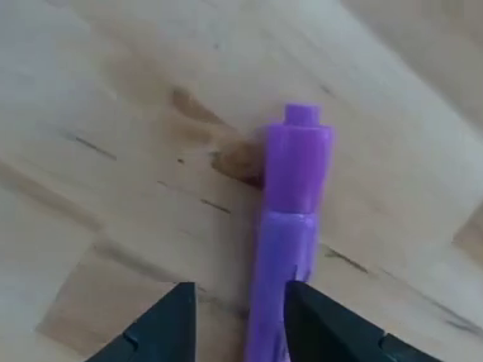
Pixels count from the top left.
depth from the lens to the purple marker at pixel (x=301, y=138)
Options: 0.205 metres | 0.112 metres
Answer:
0.112 metres
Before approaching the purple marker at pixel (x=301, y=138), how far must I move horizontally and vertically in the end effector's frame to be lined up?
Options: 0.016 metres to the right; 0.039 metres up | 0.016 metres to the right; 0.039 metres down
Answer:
0.016 metres to the right; 0.039 metres up
